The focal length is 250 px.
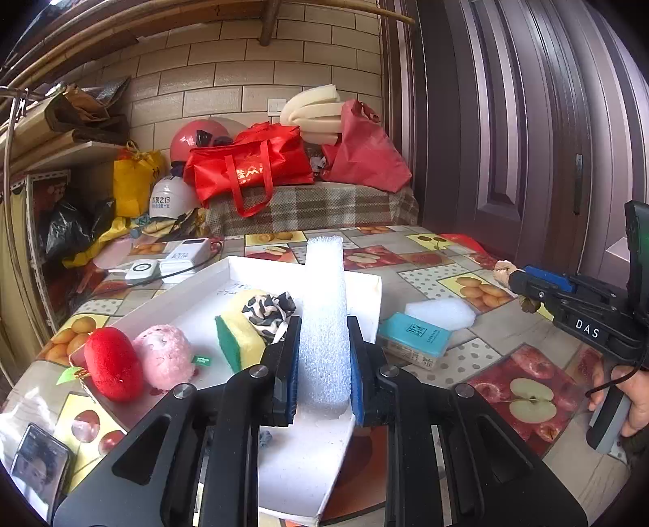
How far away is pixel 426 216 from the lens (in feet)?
2.910

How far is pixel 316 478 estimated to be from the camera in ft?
0.388

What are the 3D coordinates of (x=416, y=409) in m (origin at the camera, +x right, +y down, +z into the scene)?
(0.026, 0.039, 0.056)

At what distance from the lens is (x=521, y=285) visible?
163 millimetres

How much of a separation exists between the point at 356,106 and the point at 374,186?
0.961 ft

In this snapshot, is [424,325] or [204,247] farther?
[204,247]

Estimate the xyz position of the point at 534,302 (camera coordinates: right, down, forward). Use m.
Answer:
(0.188, 0.033, 0.158)

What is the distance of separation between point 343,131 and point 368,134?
9.0 cm

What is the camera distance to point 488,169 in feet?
2.345

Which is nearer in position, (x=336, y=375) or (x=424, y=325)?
(x=336, y=375)

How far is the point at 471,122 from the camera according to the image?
28.86 inches

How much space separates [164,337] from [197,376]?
1.89 inches

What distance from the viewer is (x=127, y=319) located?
212mm

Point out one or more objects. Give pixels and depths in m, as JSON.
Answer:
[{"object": "white foam strip", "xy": [323, 308], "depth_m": 0.112}, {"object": "white box", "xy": [175, 300], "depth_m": 0.285}]

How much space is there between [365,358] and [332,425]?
11.8 cm

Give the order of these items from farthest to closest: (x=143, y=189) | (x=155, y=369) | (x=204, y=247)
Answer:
(x=143, y=189), (x=204, y=247), (x=155, y=369)

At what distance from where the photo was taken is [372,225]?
0.833m

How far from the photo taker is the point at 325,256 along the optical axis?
131mm
